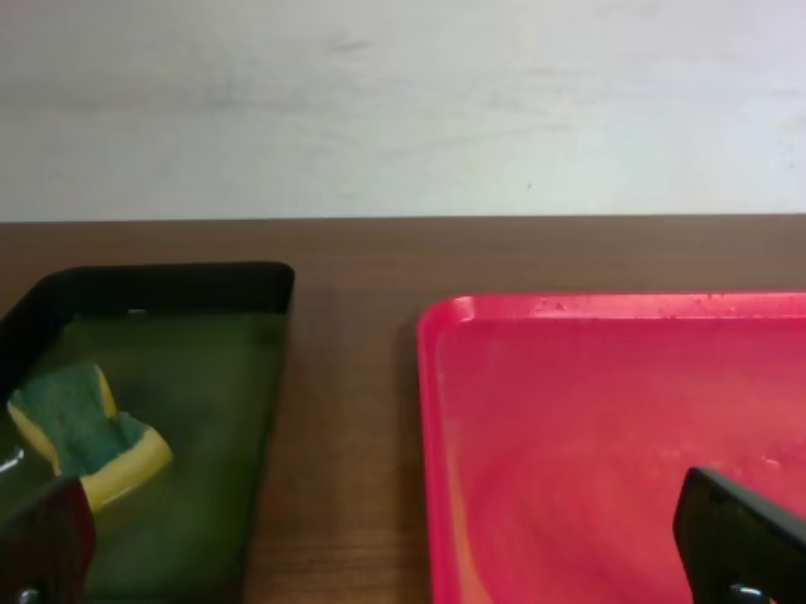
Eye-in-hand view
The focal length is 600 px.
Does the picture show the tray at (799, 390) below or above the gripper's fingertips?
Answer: above
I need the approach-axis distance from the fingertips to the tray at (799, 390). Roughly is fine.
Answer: approximately 0.24m
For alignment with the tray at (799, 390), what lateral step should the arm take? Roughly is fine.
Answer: 0.26m to the right
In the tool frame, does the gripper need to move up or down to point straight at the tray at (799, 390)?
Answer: down
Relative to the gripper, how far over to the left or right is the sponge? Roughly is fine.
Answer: 0.15m to the left
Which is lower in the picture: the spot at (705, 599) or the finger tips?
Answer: the spot at (705, 599)
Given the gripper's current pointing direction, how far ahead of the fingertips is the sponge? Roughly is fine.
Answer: approximately 0.17m
